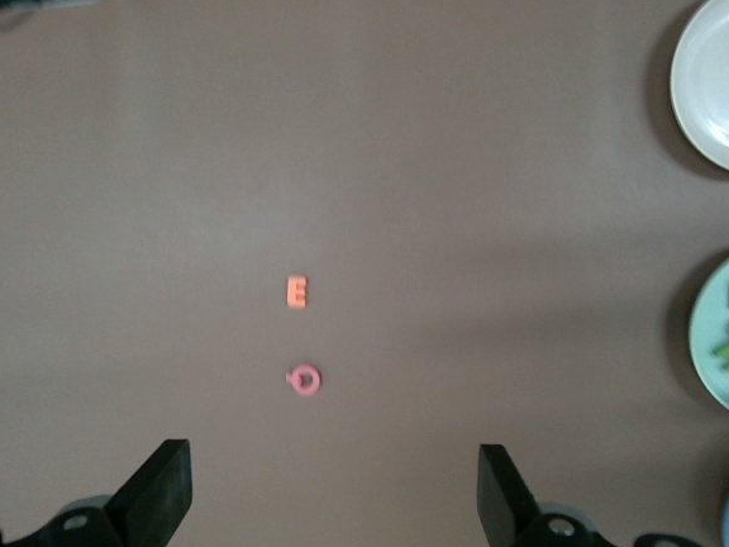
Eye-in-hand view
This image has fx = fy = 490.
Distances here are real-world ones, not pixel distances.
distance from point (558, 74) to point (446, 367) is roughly 13.5 inches
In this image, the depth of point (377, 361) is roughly 21.9 inches.
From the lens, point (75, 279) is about 22.4 inches away.
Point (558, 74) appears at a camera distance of 20.7 inches.
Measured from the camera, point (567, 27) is 20.6 inches away.
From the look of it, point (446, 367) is 21.8 inches from the camera.
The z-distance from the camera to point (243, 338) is 22.2 inches.
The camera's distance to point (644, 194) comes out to 20.8 inches.
